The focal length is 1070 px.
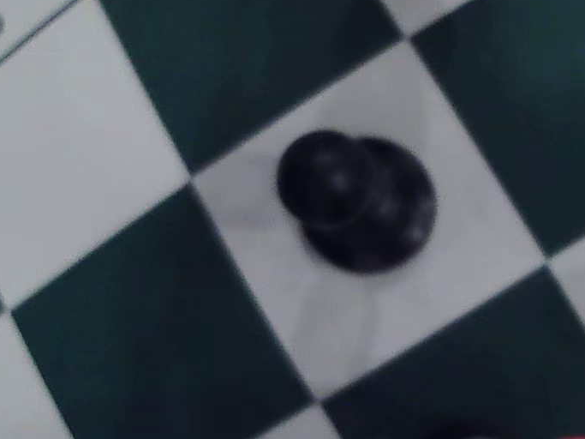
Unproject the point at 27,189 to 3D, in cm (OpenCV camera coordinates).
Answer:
(-4.2, -0.5, 16.2)

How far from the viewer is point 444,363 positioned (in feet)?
0.465

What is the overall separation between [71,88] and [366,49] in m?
0.047

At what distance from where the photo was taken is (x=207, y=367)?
0.495ft

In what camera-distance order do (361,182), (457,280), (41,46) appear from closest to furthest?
(361,182) → (457,280) → (41,46)

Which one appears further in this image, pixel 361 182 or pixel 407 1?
pixel 407 1

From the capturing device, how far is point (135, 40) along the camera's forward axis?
0.160 m

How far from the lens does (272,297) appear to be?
0.149 meters

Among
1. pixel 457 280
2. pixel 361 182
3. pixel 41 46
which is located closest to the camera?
pixel 361 182

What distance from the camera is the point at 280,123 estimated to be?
0.152 m

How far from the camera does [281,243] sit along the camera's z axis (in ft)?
0.491

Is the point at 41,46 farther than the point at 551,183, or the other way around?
the point at 41,46

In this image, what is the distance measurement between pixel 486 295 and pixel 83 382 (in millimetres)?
62

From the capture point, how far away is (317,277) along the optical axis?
5.82 inches

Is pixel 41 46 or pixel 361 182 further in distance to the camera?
pixel 41 46

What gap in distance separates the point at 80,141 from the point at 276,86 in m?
0.032

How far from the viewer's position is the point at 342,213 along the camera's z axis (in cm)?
12.2

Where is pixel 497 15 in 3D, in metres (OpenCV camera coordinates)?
(0.028, -0.029, 0.145)

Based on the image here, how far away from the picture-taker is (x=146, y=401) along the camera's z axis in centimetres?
15.3

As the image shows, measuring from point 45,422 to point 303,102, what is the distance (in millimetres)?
63

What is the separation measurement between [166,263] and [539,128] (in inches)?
2.24

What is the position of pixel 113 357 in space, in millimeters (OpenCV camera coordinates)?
(-27, 20, 155)

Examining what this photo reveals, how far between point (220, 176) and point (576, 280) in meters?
0.053
